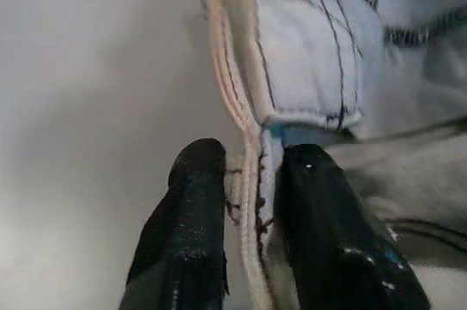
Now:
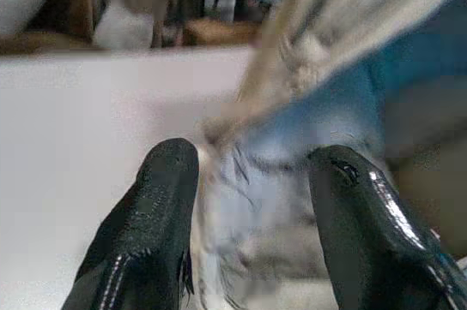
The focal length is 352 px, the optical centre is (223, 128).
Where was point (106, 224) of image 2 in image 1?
on the gripper
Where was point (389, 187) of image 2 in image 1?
on the gripper
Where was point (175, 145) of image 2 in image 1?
on the gripper
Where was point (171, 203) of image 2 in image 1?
on the gripper
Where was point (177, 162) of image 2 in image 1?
on the gripper
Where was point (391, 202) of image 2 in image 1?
on the gripper
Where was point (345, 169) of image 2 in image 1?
on the gripper
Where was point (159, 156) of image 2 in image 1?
on the gripper
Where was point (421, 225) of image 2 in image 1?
on the gripper
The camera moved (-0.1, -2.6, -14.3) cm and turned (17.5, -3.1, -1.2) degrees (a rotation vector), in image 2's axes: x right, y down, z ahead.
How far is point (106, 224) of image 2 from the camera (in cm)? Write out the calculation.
In image 1: it moves with the camera, so can't triangulate
Depth ≈ 6.1 cm
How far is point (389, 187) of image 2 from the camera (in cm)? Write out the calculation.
In image 1: it moves with the camera, so can't triangulate
Depth ≈ 7.2 cm
